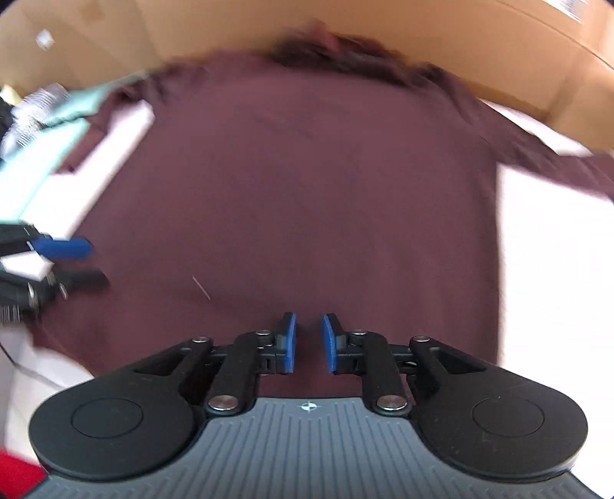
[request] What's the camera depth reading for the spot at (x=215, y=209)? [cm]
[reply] Approximately 24.4 cm.
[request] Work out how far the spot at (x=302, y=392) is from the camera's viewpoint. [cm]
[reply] Approximately 15.3 cm.
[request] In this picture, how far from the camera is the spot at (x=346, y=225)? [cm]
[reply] Approximately 22.7 cm.
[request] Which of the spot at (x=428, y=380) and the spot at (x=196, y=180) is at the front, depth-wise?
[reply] The spot at (x=428, y=380).
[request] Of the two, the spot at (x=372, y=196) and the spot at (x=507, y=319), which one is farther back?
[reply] The spot at (x=372, y=196).
